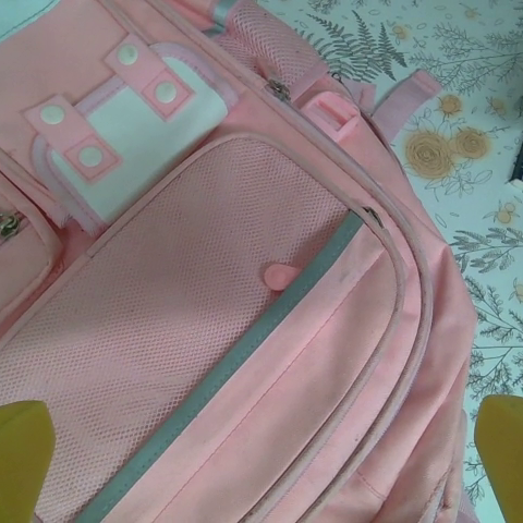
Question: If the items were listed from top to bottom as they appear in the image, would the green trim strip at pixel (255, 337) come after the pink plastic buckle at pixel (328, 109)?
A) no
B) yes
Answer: B

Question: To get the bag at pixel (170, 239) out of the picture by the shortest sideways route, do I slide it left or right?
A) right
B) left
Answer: B

